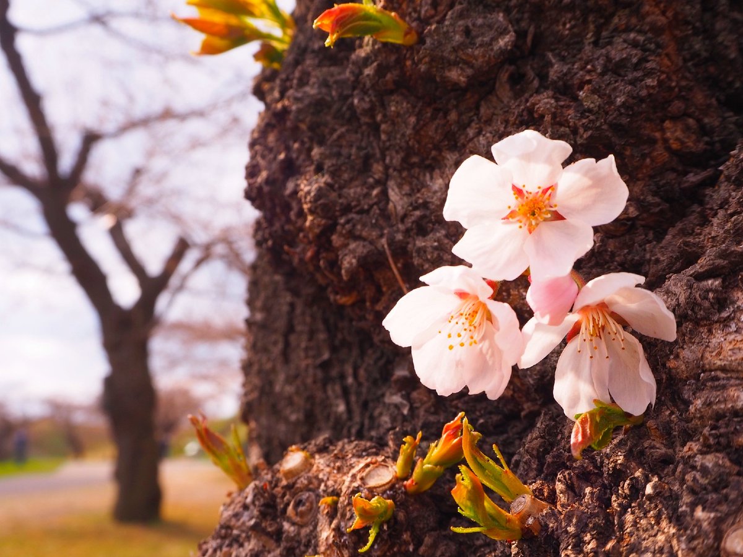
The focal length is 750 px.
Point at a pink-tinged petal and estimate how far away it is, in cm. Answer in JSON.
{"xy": [495, 249], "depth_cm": 14.4}
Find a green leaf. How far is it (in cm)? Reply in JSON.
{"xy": [490, 467], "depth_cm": 15.0}
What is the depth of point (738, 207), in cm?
15.2
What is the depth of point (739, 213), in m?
0.152
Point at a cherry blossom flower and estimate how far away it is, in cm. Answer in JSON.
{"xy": [531, 207], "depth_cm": 14.6}
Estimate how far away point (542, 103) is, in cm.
16.9
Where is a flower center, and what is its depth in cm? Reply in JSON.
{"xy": [597, 330], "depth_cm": 14.4}
